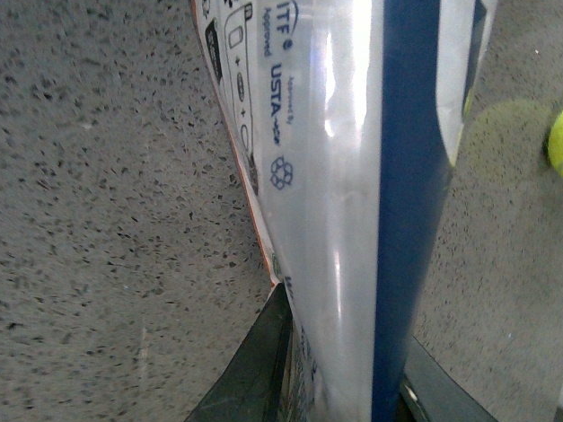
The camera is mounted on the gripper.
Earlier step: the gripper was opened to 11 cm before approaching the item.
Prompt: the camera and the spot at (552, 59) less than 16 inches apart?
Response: yes

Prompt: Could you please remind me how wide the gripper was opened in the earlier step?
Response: The gripper was opened to 11 cm.

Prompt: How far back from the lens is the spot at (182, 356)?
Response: 5.5 inches

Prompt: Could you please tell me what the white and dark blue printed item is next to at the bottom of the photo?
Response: The black gripper fingers.

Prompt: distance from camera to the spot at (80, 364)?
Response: 4.8 inches

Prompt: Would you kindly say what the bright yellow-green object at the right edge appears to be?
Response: It appears to be a tennis ball, only partly in view.

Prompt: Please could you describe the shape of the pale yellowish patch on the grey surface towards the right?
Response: The pale yellowish patch is roughly round.

